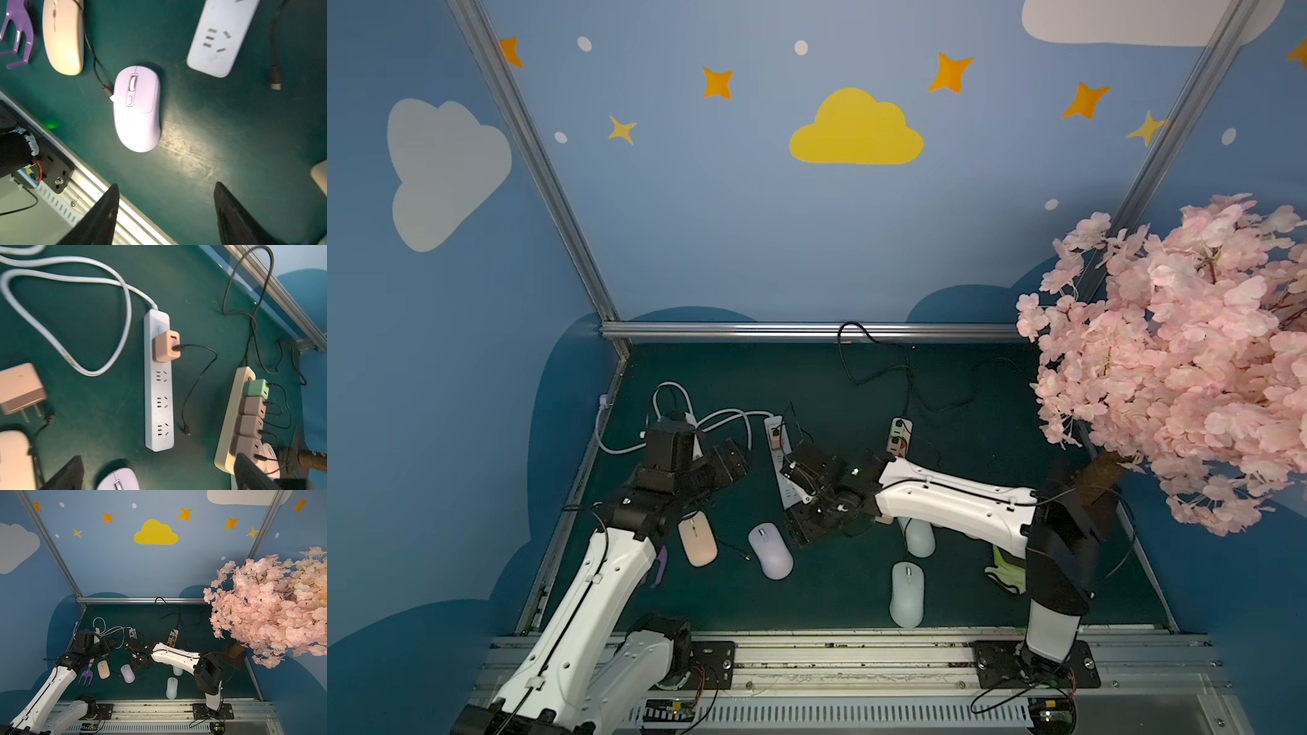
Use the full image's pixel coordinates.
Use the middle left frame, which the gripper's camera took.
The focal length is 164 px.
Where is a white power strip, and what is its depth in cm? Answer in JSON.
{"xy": [158, 395], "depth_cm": 27.4}
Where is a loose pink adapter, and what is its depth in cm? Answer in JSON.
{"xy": [17, 387], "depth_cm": 18.3}
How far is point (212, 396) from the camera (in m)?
0.38
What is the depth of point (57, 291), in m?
0.24
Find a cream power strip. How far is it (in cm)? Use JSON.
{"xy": [229, 420], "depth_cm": 37.8}
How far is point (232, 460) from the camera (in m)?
0.34
